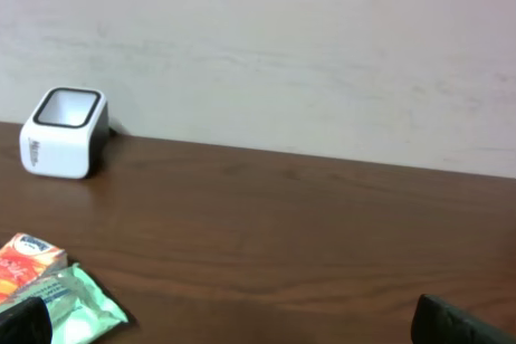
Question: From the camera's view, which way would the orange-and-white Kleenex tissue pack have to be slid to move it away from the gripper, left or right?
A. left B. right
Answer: A.

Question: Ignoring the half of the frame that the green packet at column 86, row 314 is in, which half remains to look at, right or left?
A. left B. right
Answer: B.

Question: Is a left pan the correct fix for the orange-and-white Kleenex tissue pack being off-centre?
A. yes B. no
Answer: A.

